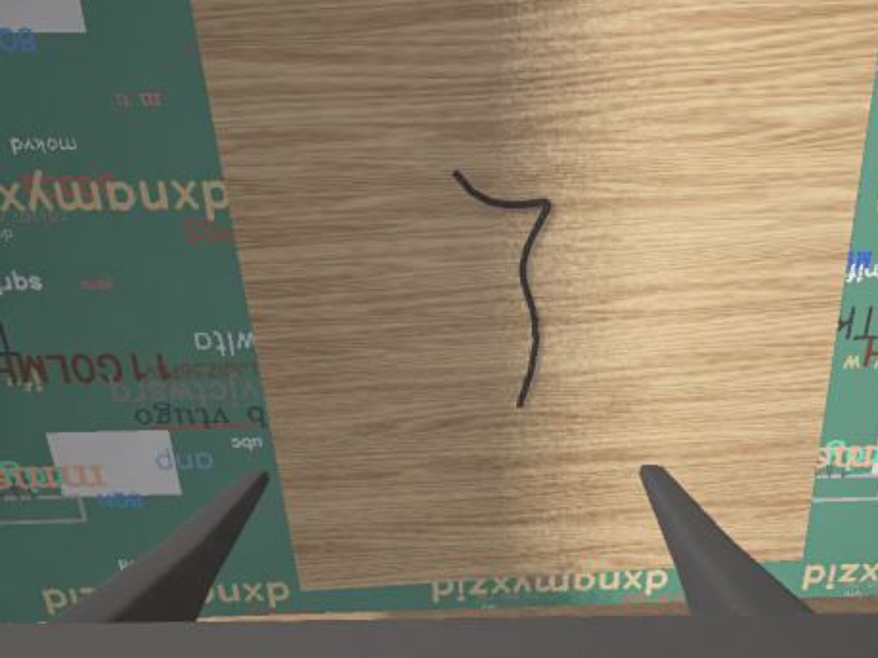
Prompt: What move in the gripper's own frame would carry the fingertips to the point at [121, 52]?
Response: 18.5 centimeters to the left, 12.2 centimeters up, 20.1 centimeters forward

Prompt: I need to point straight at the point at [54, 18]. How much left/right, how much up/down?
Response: 21.5 centimeters to the left, 13.7 centimeters up

